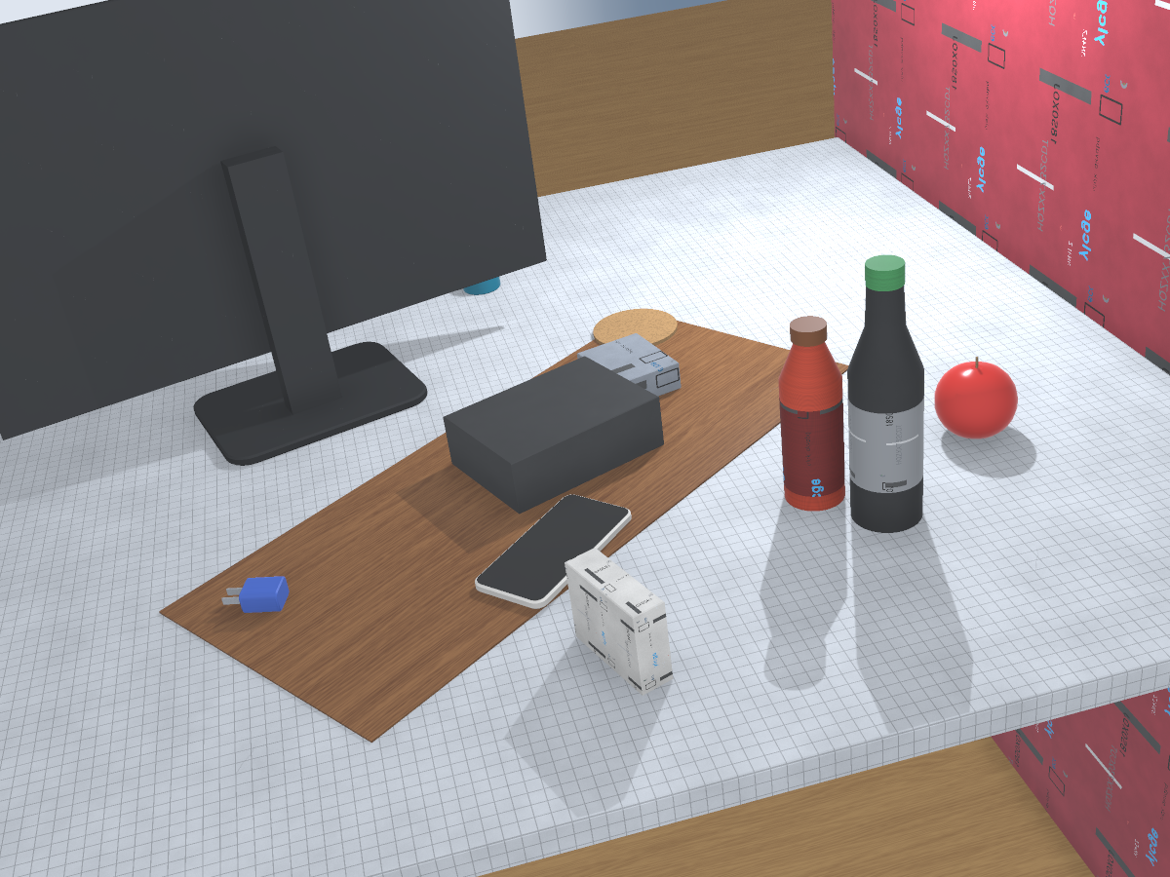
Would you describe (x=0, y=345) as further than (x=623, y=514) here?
Yes

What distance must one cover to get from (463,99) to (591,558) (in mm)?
589

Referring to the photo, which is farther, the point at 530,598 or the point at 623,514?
the point at 623,514

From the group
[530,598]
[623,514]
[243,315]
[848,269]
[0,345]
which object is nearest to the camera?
[530,598]

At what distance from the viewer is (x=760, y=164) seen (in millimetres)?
1910

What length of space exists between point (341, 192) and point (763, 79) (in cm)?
359.2

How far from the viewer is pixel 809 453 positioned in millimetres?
1136

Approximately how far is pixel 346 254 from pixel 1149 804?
106.6 cm

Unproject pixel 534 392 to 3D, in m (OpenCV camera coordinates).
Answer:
(-0.048, -0.044, 1.293)

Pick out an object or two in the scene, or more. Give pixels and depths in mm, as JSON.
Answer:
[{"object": "monitor", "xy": [249, 202], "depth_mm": 1295}, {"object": "box", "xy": [619, 621], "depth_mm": 974}]

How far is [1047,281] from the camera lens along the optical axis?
1.47m

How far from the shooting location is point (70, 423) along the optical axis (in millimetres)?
1475

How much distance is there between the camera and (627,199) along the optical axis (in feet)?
6.08

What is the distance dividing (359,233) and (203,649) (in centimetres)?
48.7

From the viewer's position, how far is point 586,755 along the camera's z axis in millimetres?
944

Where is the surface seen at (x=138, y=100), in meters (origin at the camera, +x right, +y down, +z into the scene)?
(-0.406, -0.308, 1.234)

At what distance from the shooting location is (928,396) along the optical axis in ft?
4.29

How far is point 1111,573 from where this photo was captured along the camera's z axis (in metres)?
1.05
